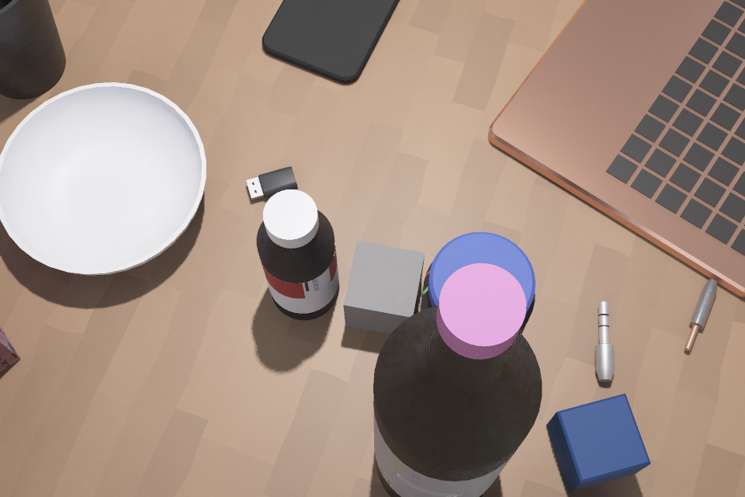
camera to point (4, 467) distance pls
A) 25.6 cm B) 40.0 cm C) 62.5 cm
C
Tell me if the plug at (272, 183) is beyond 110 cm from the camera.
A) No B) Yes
A
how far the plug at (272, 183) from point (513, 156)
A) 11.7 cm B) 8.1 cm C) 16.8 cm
C
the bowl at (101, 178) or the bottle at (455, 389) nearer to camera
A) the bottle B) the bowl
A
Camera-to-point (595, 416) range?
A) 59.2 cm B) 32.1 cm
A
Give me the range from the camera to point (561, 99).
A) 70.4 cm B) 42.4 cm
A
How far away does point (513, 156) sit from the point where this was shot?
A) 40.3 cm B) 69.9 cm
B
